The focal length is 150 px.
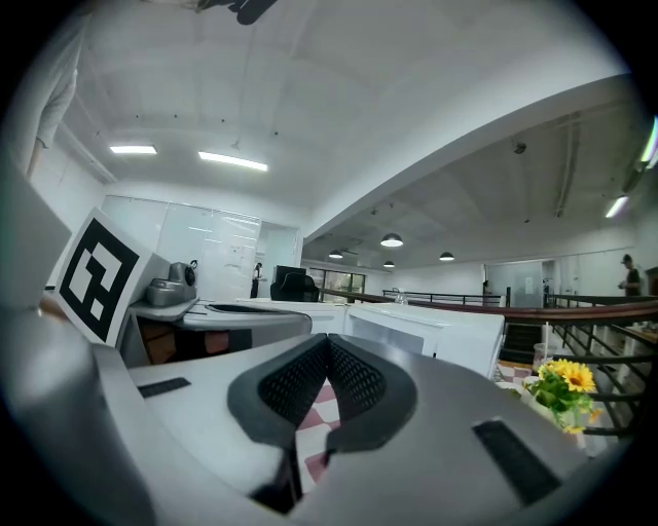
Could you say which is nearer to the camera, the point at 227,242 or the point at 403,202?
the point at 227,242

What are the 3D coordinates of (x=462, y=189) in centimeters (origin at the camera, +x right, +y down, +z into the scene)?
(287.3, -158.8, 260.2)

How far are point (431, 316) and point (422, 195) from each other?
12.349 ft

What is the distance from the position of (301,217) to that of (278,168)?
1.297 meters

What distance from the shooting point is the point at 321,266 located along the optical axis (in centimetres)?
553.6

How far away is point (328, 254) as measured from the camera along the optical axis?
5.725 meters

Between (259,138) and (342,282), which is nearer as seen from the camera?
(259,138)

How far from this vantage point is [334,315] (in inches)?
19.75

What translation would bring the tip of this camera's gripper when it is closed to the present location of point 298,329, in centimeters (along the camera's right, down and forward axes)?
(-2.0, 0.3, 1.6)

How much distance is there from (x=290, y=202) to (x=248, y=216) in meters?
1.053

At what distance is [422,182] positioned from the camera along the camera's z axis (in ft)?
8.934

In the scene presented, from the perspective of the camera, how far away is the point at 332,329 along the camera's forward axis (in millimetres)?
500

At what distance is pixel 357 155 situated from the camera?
204.4 cm

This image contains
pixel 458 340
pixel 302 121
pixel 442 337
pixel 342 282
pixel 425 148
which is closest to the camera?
pixel 458 340

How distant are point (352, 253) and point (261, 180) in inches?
154.59

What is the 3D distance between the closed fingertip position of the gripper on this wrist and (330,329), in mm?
428

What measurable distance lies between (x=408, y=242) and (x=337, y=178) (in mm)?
4061

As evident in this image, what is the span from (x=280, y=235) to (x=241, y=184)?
1.603 meters

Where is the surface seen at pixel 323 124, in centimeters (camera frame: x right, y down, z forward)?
(-12.1, -239.2, 218.0)

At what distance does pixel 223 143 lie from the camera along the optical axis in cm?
240.2

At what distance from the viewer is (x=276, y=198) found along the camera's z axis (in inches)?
137.40

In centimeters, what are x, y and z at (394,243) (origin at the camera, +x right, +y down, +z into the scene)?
(146.6, -41.8, 339.8)

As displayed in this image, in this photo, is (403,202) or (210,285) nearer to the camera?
(210,285)

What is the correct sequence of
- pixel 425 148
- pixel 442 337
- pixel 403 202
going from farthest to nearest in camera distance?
pixel 403 202 → pixel 425 148 → pixel 442 337

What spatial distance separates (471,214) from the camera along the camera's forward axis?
3.249 meters

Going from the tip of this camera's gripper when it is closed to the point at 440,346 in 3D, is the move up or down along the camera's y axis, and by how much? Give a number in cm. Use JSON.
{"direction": "down", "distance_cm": 9.7}

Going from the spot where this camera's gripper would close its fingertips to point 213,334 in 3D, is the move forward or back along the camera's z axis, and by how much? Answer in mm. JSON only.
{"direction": "back", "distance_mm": 27}
